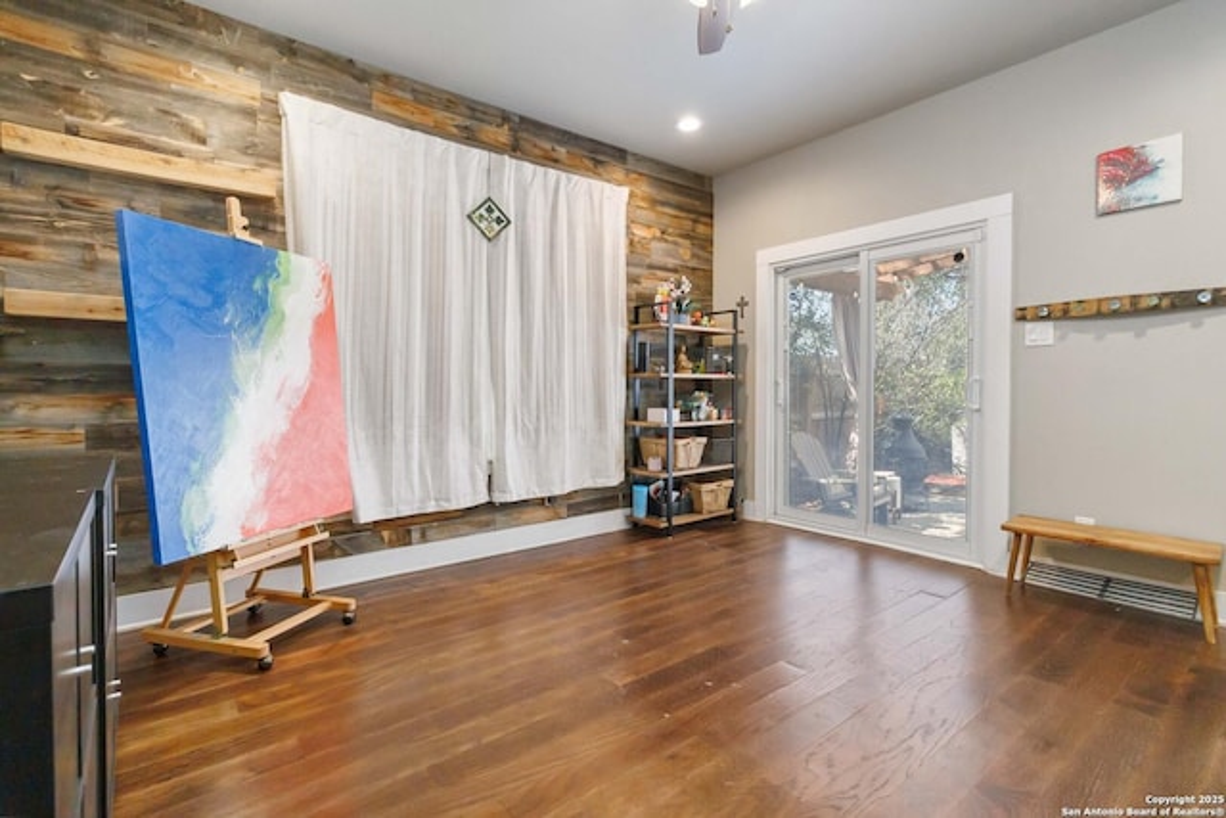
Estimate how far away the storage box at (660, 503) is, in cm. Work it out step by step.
Edge pixels: (647, 505), (692, 501)
Real size ≈ 34.5 cm
Size in the image = sqrt((692 - 647)^2 + (505 - 501)^2) = 45 px
Focal length ≈ 570 px
Distance from the camera = focal length * real size / size in the image = 570 * 34.5 / 45 = 437.0 cm
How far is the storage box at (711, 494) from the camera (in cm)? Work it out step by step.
Edge pixels: (689, 487), (733, 486)
Real size ≈ 35.3 cm
Size in the image = sqrt((733 - 689)^2 + (487 - 486)^2) = 44 px
Distance from the camera = focal length * real size / size in the image = 570 * 35.3 / 44 = 457.3 cm
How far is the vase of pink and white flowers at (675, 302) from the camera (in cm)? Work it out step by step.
Edge pixels: (681, 274), (681, 323)
Real size ≈ 37.6 cm
Size in the image = 323 - 274 = 49 px
Distance from the camera = focal length * real size / size in the image = 570 * 37.6 / 49 = 437.4 cm
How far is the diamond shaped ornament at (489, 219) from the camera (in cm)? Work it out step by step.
Edge pixels: (475, 205), (502, 234)
Real size ≈ 24.3 cm
Size in the image = sqrt((502 - 475)^2 + (234 - 205)^2) = 40 px
Distance from the camera = focal length * real size / size in the image = 570 * 24.3 / 40 = 346.3 cm
